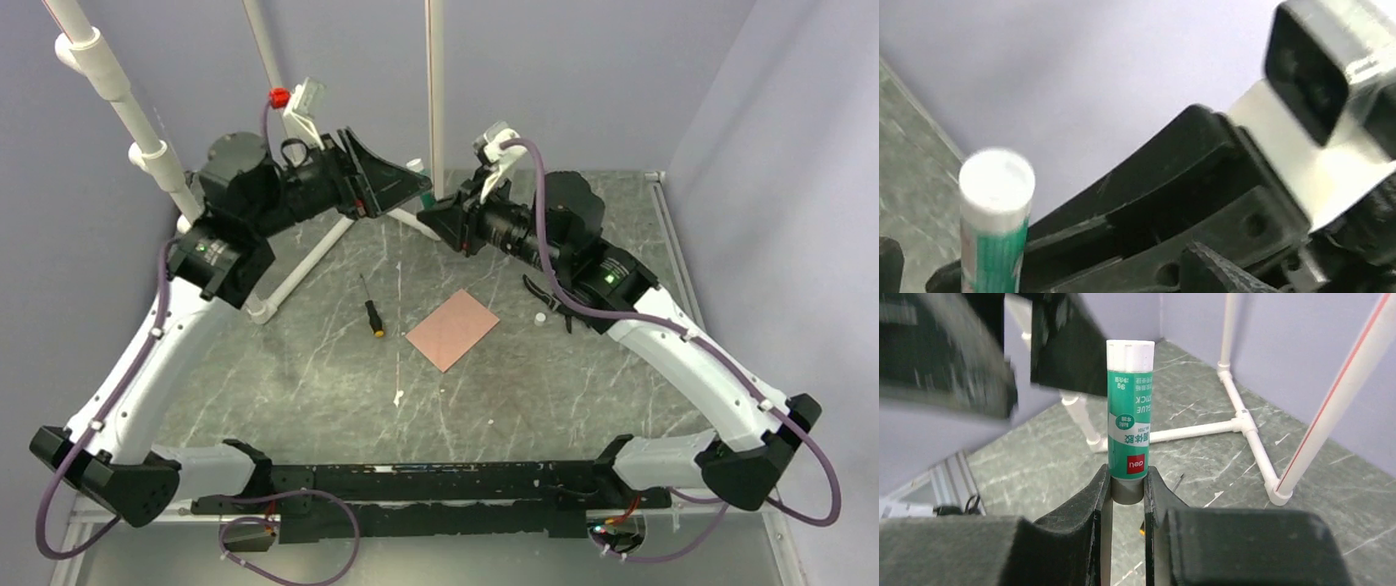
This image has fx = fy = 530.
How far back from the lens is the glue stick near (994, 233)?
13.4 cm
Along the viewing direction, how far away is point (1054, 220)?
19.3 cm
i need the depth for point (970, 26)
80.2 cm
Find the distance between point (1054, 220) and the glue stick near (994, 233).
6.0 cm
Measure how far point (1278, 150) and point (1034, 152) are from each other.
68.4 cm
